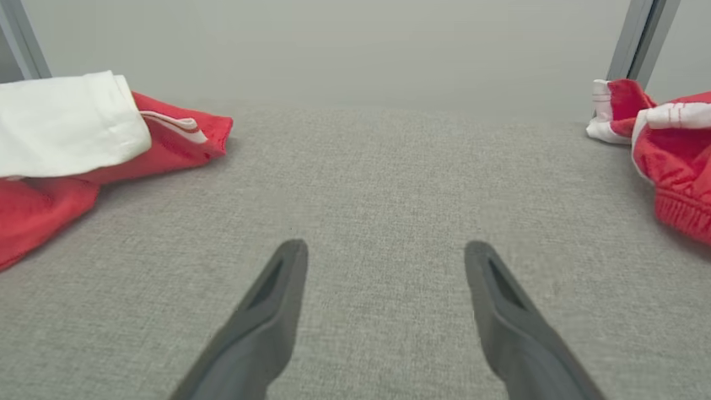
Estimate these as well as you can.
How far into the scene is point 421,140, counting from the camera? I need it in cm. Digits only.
31.1
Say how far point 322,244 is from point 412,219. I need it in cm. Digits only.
5.1
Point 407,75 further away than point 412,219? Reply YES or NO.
YES.
